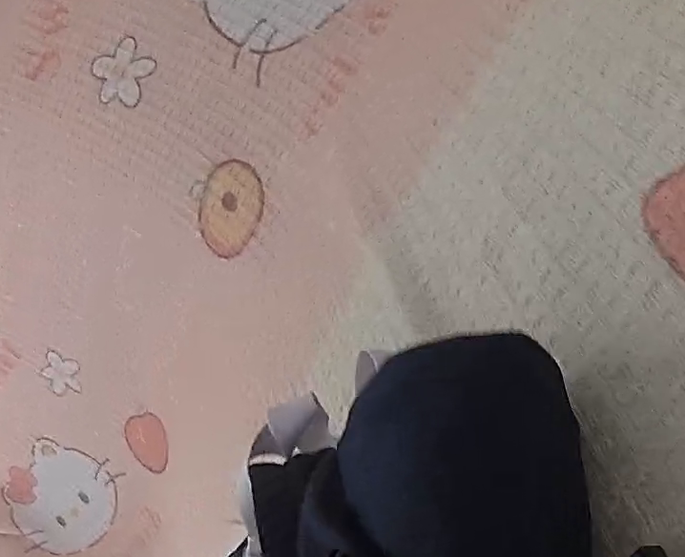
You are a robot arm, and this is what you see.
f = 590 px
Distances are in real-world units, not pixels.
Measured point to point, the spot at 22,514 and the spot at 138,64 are 0.482 m apart.
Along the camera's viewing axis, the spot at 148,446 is 0.512 m out.
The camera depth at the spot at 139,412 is 0.503 m.
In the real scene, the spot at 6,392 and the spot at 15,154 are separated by 0.240 m, point to point.
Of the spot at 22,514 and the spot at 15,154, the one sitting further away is the spot at 22,514.
